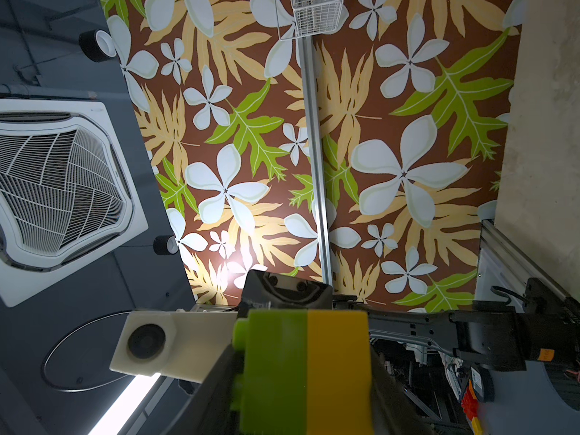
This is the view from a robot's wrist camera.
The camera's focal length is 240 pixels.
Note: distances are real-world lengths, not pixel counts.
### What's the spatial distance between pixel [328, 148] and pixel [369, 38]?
9.3 in

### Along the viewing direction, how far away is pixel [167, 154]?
29.4 in

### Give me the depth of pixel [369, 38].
20.9 in

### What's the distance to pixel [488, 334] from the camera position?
13.5 in

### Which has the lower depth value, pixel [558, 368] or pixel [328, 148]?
pixel [558, 368]

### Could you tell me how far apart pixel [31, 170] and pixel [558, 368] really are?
87.8 in

